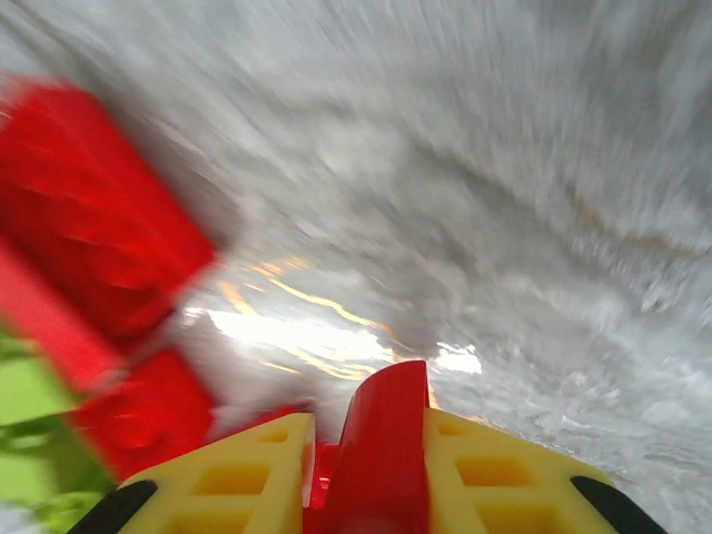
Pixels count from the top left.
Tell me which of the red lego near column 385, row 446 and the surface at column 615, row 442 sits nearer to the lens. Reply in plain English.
Of the red lego near column 385, row 446 and the surface at column 615, row 442, the lower depth value goes to the red lego near column 385, row 446.
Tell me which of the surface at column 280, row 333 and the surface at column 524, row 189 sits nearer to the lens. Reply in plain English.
Of the surface at column 280, row 333 and the surface at column 524, row 189, the lower depth value goes to the surface at column 524, row 189.
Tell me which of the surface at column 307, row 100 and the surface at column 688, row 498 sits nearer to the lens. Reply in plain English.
Of the surface at column 307, row 100 and the surface at column 688, row 498, the lower depth value goes to the surface at column 307, row 100.
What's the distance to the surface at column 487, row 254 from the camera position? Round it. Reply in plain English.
The camera sees the surface at column 487, row 254 at a depth of 0.12 meters.
